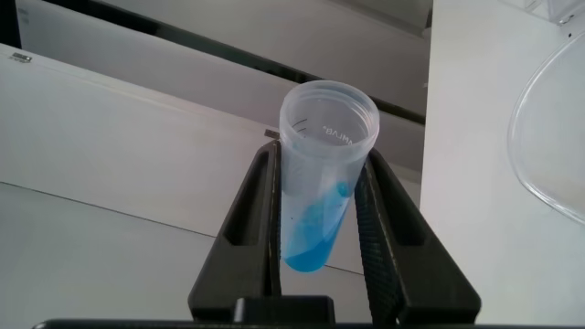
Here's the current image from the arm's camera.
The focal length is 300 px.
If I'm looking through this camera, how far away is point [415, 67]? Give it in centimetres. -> 156.1
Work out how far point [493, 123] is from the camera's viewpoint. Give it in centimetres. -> 27.9
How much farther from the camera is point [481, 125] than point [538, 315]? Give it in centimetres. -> 9.8
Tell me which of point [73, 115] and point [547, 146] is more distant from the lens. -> point [73, 115]
